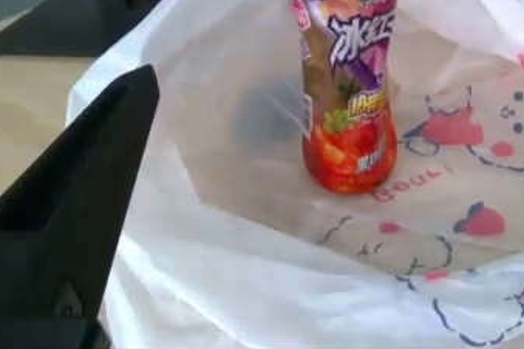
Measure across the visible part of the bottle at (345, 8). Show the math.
Real size ≈ 5.6 cm
Endpoints: (291, 8), (394, 8)
Apparent size = 394 − 291 = 103 px
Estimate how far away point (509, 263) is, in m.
0.241
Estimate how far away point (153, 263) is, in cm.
22.0
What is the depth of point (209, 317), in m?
0.216
